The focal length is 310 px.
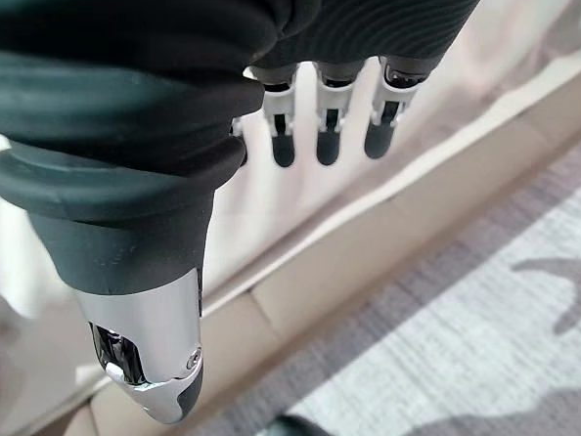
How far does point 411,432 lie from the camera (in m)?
0.457

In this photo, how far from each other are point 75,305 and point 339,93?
26.1cm

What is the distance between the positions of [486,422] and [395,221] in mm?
365

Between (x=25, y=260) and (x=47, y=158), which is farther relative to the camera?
(x=25, y=260)

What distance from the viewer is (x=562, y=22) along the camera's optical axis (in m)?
0.374

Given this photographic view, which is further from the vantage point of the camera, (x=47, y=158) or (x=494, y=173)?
(x=494, y=173)

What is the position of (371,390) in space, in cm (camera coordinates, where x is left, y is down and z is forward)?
(-13.3, 28.5, 49.3)

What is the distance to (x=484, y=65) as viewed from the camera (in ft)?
1.121

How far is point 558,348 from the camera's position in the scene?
498 millimetres

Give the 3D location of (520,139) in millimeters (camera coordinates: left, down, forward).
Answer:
(-292, -99, 407)

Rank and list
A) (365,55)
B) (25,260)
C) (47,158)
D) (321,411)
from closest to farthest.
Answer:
1. (47,158)
2. (365,55)
3. (25,260)
4. (321,411)

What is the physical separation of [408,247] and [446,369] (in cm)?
28.1

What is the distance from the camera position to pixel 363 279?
34.7 cm

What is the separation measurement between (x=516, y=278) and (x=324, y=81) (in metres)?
0.612

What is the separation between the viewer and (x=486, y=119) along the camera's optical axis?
40.3cm

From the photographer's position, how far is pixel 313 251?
0.345m

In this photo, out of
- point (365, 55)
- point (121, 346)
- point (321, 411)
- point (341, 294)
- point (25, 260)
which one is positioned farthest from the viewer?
point (321, 411)

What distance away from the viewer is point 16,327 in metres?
0.230

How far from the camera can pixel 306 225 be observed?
328 mm

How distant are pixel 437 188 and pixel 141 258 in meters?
0.383

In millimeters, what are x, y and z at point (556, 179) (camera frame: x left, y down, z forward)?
(-553, -79, 664)

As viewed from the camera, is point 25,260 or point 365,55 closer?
point 365,55

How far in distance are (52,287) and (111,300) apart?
0.741 feet
